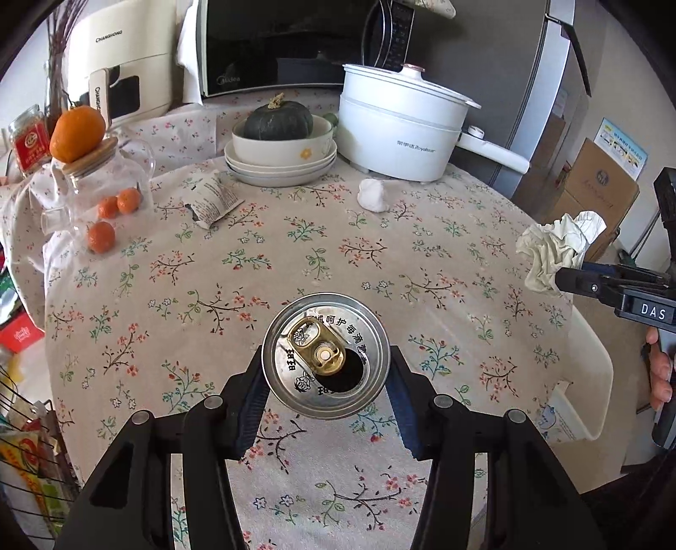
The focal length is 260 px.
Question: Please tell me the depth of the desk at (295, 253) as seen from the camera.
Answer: 26.9 centimetres

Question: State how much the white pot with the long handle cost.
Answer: Can't tell its price from the photo.

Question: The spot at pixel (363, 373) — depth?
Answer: 9.2 centimetres

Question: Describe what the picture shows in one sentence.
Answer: A black gripper holds an opened drink can above a table with a floral tablecloth, where there are dishes, a white pot, a glass jug and some crumpled paper, while a second gripper at the right holds crumpled paper.

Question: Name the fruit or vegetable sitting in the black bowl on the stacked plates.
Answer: The bowl is white; it holds a dark green squash.

